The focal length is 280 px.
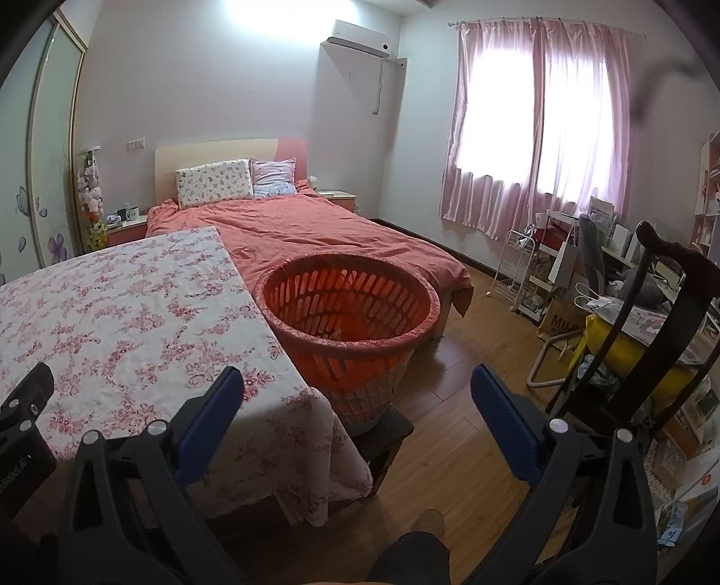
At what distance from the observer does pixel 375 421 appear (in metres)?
0.475

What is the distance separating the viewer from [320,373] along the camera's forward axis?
0.324m

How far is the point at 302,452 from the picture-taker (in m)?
0.237

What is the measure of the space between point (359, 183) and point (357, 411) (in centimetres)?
311.8

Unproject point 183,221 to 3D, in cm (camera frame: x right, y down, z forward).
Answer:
(-117.9, -49.2, 155.5)

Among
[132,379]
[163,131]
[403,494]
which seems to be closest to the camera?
[132,379]

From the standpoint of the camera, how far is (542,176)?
5.545 feet

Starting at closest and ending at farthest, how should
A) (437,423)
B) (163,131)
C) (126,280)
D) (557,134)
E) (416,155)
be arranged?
(126,280) < (437,423) < (557,134) < (163,131) < (416,155)

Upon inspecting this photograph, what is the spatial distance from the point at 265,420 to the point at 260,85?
2.859 metres

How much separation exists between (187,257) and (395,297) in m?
0.400

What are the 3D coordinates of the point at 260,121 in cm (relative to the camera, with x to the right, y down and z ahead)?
(-93.6, -164.4, 215.0)

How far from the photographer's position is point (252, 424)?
0.194 m

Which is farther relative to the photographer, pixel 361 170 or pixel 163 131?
pixel 361 170

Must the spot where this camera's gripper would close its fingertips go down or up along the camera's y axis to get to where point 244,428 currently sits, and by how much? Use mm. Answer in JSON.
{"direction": "down", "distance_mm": 71}

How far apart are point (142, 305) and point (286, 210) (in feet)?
5.550

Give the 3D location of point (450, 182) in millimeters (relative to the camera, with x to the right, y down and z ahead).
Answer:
(910, -1111, 2485)

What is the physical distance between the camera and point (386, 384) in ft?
1.213

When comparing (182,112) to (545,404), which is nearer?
(545,404)

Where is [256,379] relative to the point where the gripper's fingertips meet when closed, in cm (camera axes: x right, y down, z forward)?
(-9.2, 4.0, 9.8)

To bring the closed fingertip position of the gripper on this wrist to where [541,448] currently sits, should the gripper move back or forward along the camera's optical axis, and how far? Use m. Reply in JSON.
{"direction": "back", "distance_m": 0.071}

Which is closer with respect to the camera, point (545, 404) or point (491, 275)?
point (545, 404)

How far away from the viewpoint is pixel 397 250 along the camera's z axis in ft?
4.223

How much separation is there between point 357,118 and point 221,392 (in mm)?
3318

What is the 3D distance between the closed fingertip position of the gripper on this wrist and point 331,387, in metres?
0.231

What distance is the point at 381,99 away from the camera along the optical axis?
8.959ft

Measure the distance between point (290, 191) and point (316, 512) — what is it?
97.59 inches

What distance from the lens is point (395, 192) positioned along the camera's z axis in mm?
3213
